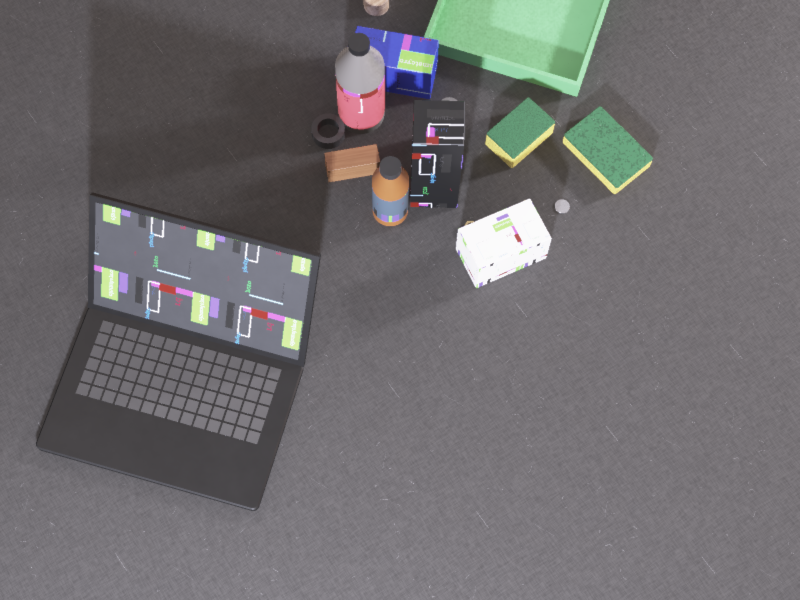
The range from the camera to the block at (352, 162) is 2.07 m.
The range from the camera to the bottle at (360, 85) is 2.00 m.
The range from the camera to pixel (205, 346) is 2.00 m.
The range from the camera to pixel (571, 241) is 2.07 m.
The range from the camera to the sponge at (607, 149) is 2.10 m.
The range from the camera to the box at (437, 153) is 1.92 m.
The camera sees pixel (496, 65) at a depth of 2.15 m.
